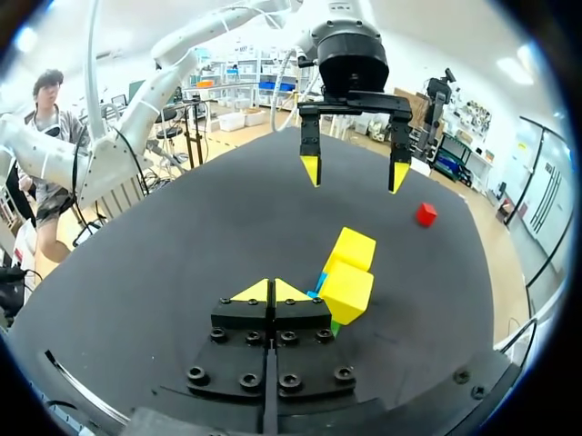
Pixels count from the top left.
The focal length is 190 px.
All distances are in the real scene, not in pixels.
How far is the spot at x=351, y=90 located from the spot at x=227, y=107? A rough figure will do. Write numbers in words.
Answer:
Four hundred forty-two centimetres.
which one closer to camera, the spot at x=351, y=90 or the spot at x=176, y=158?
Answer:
The spot at x=351, y=90.
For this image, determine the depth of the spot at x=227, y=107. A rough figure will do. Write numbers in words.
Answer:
Three hundred seventy-nine centimetres.
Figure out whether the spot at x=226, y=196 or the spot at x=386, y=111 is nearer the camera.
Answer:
The spot at x=386, y=111.
